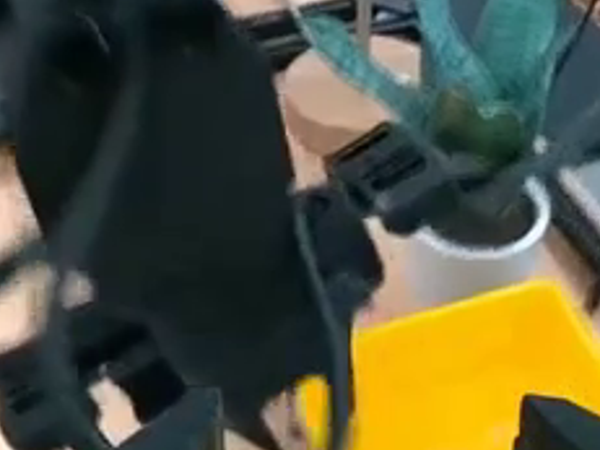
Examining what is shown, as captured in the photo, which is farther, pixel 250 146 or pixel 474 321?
pixel 474 321

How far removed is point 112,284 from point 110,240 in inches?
0.61

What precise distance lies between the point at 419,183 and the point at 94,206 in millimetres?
135

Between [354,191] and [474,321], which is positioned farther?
[474,321]

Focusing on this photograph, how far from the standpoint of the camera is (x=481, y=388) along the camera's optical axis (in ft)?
1.62

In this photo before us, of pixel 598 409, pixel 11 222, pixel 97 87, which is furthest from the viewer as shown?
pixel 11 222

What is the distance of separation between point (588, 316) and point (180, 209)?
0.39 metres

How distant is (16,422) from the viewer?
0.28m

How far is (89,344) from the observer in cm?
28.4

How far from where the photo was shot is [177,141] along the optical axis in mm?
206

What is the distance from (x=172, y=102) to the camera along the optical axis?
0.658ft

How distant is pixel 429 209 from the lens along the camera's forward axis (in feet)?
1.00

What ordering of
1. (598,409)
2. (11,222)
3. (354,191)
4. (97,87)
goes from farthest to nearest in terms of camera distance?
(11,222) → (598,409) → (354,191) → (97,87)

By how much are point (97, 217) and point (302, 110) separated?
54.2cm

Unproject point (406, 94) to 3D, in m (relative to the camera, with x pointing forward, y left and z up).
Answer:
(0.511, -0.064, 0.077)

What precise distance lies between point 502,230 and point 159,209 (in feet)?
1.26

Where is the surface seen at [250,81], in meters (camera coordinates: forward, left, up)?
(0.206, 0.012, 0.034)

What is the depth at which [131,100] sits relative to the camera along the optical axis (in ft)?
0.64

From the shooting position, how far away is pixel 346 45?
1.627ft

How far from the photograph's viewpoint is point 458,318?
1.508 feet

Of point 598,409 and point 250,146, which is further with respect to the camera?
point 598,409

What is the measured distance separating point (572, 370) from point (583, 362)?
0.01 m

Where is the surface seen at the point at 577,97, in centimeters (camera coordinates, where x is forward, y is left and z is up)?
(228.8, -74.7, 34.0)
